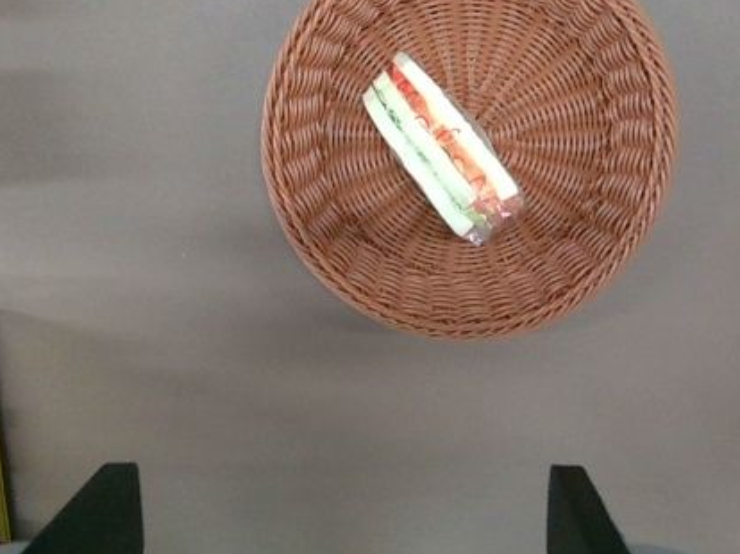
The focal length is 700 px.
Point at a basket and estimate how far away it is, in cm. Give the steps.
Pixel: (585, 120)
Edge pixels: (287, 39), (651, 221)
Size in the image = sqrt((651 - 287)**2 + (221 - 39)**2) = 407 px
Physical size ~ 29.0 cm
Depth = focal length * physical size / size in the image = 700 * 29.0 / 407 = 49.9 cm
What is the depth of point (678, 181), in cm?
55.3
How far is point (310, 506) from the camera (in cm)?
63.3
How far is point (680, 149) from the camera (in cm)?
54.7
